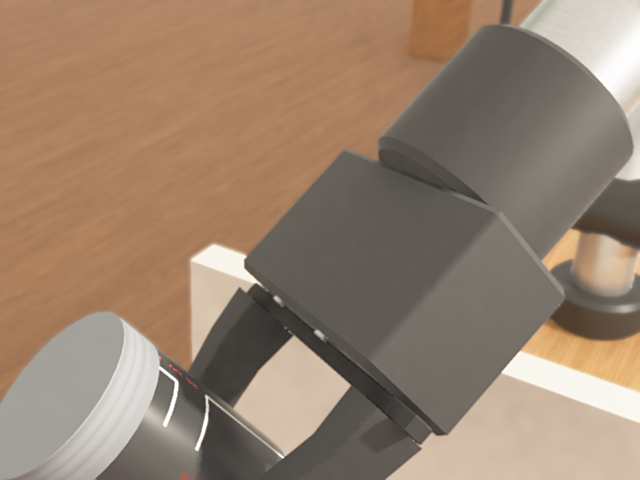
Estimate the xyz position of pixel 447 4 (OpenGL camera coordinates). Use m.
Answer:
(0.489, 0.904, -3.592)

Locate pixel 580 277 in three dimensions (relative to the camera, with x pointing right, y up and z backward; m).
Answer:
(0.218, -0.031, -0.783)

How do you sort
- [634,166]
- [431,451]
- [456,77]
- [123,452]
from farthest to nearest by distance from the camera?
[634,166]
[431,451]
[456,77]
[123,452]

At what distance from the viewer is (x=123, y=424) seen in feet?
0.874

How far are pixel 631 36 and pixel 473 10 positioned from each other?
14.080 feet

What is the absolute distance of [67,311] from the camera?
6.677 feet

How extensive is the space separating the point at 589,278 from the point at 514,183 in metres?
0.509

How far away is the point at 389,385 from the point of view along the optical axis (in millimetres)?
276

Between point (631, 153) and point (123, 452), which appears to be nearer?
point (123, 452)

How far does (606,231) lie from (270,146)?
2.191 metres

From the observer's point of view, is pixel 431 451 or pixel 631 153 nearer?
pixel 631 153

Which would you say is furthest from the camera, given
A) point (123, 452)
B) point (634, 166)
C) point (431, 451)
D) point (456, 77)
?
point (634, 166)

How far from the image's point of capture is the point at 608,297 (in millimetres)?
776

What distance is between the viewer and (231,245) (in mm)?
2330

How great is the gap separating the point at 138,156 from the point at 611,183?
2179mm

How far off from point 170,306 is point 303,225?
5.806 feet

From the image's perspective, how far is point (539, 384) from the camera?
1.323 ft

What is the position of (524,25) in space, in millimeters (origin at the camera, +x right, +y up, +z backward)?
(72, 76, -330)

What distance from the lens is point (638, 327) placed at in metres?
0.783

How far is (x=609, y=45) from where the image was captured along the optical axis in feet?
1.025

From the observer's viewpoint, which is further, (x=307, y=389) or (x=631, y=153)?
(x=307, y=389)

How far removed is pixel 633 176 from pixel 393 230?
486mm

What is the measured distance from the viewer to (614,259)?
760mm
